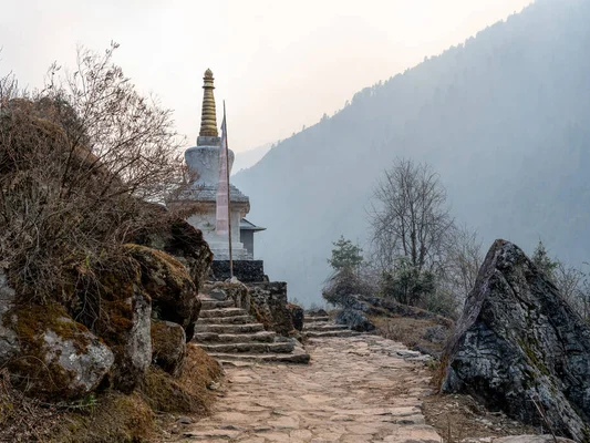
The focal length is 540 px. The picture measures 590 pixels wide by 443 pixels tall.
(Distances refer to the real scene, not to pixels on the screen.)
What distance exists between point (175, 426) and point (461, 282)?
47.2ft

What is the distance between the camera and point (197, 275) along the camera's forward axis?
777cm

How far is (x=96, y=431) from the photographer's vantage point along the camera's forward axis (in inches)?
137

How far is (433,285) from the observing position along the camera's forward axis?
64.8 ft

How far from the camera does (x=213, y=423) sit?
14.8 ft

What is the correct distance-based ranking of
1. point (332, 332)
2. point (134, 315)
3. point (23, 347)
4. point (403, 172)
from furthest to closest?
point (403, 172), point (332, 332), point (134, 315), point (23, 347)

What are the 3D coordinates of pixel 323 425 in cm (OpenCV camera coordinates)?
(24, 173, 457)

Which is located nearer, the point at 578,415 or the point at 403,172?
the point at 578,415

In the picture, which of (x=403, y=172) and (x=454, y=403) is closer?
(x=454, y=403)

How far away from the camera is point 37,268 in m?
3.60

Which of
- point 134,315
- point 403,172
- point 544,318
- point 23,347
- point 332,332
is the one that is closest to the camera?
point 23,347

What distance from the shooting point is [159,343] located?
16.3ft

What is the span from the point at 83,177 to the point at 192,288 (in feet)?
5.27

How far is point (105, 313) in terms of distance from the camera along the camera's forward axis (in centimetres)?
405

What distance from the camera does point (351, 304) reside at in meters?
17.3

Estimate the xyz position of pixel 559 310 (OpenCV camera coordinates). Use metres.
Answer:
(2.67, 0.90, 5.47)

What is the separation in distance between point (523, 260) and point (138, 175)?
420cm

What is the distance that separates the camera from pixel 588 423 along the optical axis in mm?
4721

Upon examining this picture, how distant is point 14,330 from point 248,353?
5282 mm

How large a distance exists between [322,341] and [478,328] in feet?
25.6

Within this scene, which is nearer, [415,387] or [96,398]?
[96,398]

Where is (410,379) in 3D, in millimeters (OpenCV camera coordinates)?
(1447, 1982, 6794)

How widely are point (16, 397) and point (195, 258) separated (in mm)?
4589
